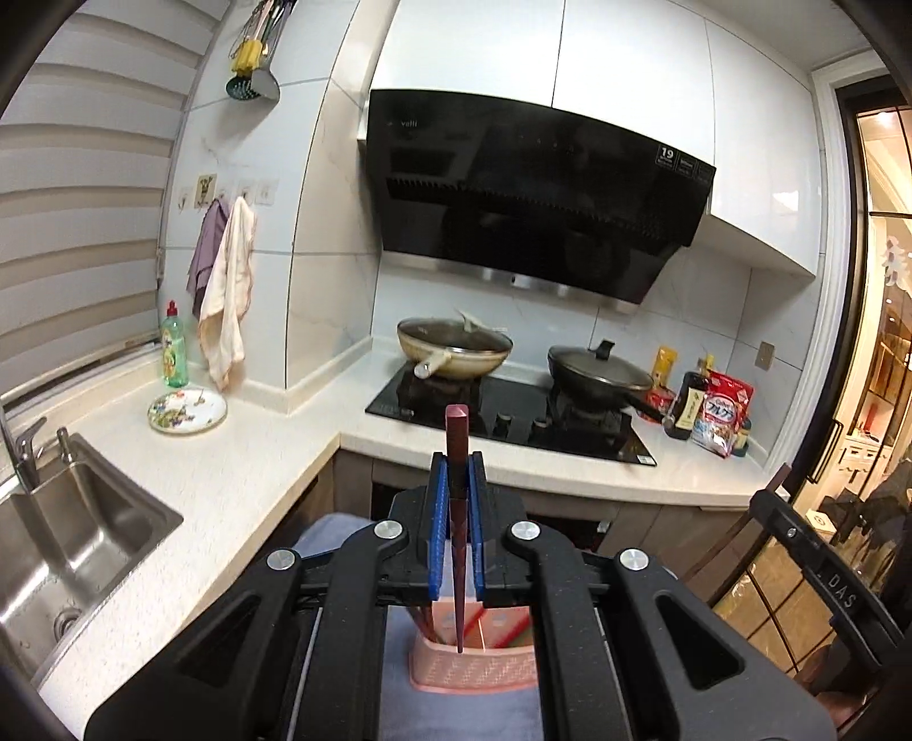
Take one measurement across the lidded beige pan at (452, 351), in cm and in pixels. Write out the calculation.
Physical size ≈ 30.1 cm
Edge pixels: (402, 351), (513, 345)
Size in pixels = sqrt((513 - 402)^2 + (351 - 345)^2) = 111 px
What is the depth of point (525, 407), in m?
1.02
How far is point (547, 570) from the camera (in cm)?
6.4
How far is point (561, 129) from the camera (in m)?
0.65
